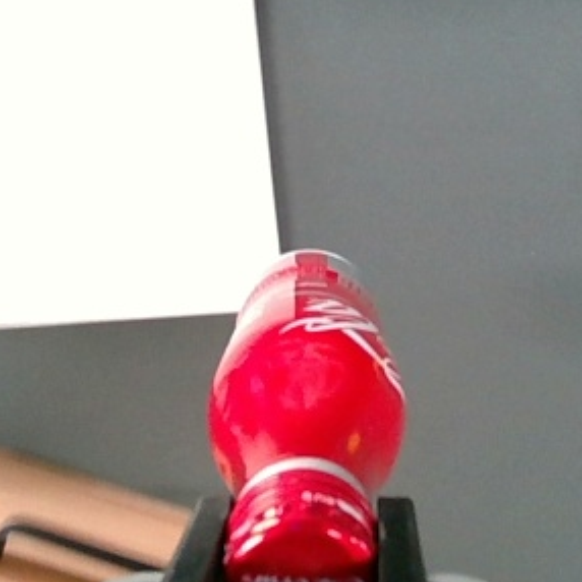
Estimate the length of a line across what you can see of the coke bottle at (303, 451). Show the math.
Actual size ≈ 4.2 cm
Edges: (212, 451), (399, 451)
Size in the image = 399 - 212 = 187 px
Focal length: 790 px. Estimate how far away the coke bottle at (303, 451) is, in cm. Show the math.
Distance = focal length × actual size / size in the image = 790 × 4.2 / 187 = 17.7 cm
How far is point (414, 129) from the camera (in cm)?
51.8
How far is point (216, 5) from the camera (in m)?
0.504
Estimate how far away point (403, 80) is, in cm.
51.1
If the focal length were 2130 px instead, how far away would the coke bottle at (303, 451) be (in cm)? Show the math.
Distance = focal length × actual size / size in the image = 2130 × 4.2 / 187 = 47.8 cm
